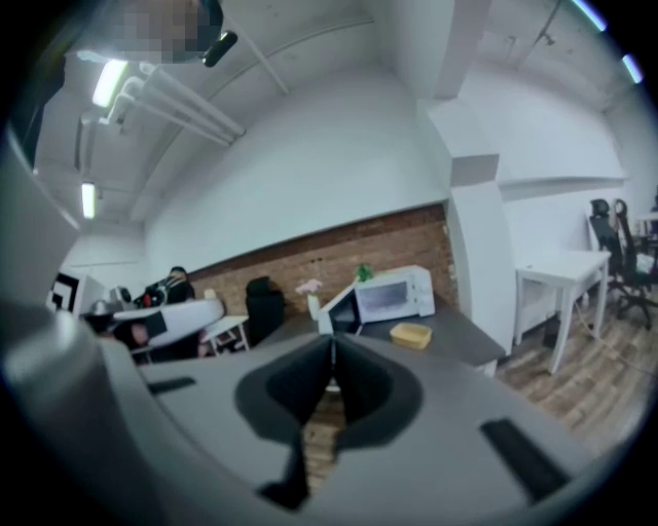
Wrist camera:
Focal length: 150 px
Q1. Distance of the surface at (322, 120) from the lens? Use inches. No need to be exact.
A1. 44 in

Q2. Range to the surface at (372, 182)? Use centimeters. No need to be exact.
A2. 103 cm

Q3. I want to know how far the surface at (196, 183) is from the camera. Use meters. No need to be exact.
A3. 1.60 m

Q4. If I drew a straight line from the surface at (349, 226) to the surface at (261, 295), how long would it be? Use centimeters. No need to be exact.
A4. 100 cm

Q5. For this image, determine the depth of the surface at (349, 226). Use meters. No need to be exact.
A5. 1.23 m

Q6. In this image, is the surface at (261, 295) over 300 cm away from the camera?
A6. nope

